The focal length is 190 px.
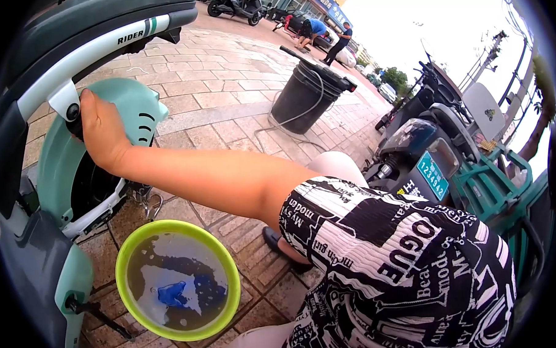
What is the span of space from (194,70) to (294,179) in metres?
1.401

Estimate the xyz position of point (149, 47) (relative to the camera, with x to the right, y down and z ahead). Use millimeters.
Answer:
(-1107, -1075, 1054)

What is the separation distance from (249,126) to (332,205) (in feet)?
3.312

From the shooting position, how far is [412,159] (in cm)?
63.2

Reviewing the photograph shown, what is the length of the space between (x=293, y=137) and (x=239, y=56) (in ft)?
4.321

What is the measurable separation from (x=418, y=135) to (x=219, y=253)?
0.880m

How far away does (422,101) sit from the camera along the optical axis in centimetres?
120.2

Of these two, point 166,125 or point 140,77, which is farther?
point 140,77

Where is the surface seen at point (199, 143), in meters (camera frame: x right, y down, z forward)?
(-0.361, -0.139, 0.810)

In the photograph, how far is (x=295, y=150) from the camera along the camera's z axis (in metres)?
1.175

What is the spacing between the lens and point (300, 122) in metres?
1.232

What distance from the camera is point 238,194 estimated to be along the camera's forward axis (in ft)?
0.696

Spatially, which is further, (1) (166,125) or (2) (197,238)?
(1) (166,125)

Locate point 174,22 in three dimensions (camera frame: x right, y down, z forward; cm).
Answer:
(-16.4, -23.7, 19.0)

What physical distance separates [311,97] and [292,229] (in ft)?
3.445

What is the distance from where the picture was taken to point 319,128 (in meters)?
1.590

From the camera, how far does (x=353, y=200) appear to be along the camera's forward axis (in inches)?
5.71

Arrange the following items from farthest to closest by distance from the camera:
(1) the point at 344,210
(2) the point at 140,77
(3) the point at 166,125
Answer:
(2) the point at 140,77 → (3) the point at 166,125 → (1) the point at 344,210

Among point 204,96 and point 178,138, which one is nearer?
point 178,138

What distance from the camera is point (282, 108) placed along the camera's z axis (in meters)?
1.232

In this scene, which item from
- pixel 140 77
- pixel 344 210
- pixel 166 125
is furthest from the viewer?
pixel 140 77

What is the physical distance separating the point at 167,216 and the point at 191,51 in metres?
1.597

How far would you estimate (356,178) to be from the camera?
0.433m
